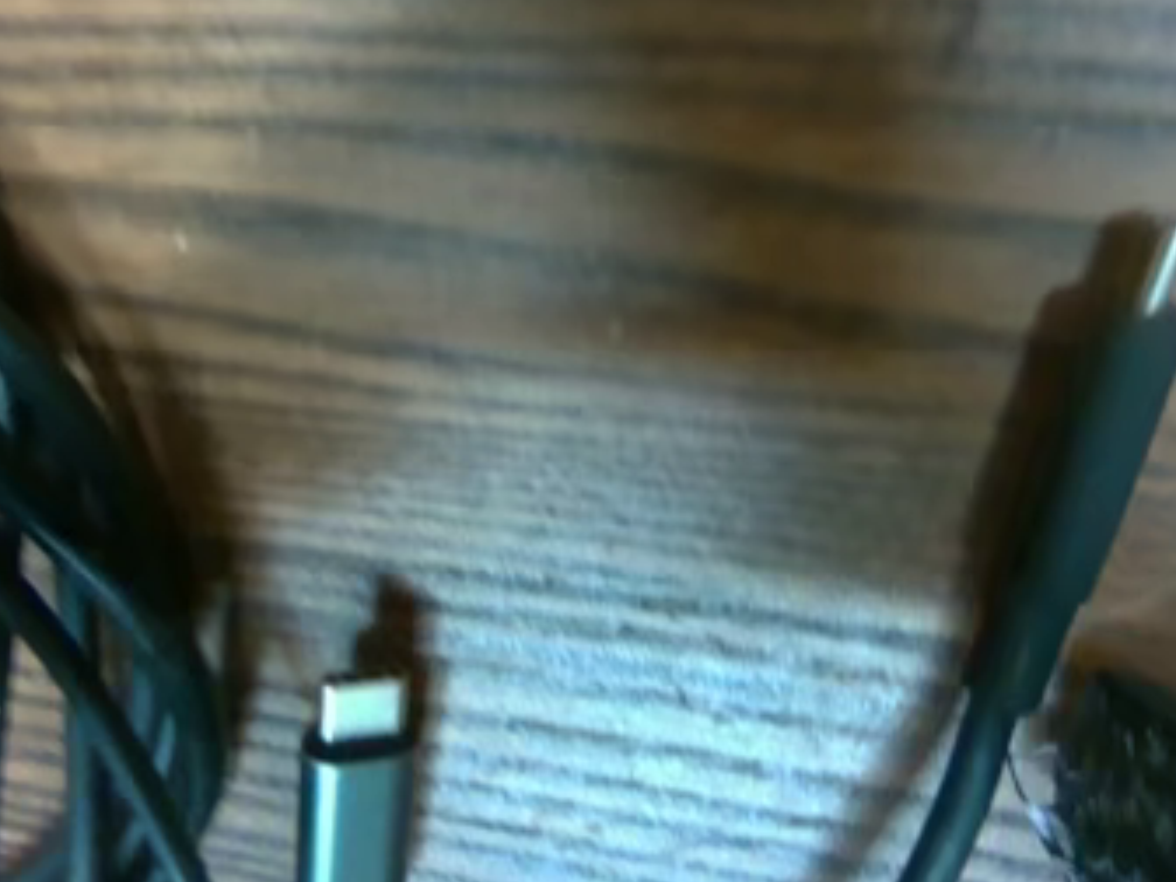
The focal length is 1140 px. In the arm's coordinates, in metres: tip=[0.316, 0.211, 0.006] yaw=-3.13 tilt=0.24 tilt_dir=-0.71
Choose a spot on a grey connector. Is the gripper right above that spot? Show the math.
Grey connector: at (358, 750)
Where the gripper would land: (543, 626)
Offset right in the image ≈ -0.018 m
Offset up in the image ≈ -0.015 m
Image right, in the arm's axes = (cos(yaw), sin(yaw)) = (cos(-3.13), sin(-3.13)) = (-1.000, -0.012)
Image up, in the arm's axes = (-sin(yaw), cos(yaw)) = (0.012, -1.000)
Move = offset right × image right + offset up × image up = -0.018 × (-1.000, -0.012) + (-0.015) × (0.012, -1.000) = (0.018, 0.015) m
New position = tip + move = (0.316, 0.211) + (0.018, 0.015) = (0.334, 0.226) m
Length of the move = √(0.018² + 0.015²) = 0.023 m
Lined up (within 0.02 m)? 0.023 ≥ 0.02, so no
